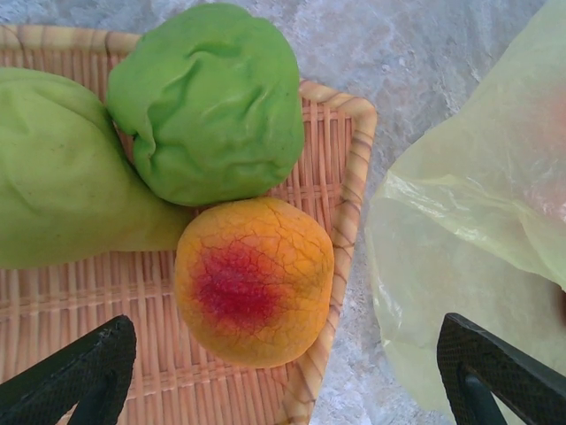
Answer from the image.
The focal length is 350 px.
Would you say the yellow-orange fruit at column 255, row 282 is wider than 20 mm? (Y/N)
Y
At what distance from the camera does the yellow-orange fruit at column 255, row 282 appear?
Roughly 4.3 in
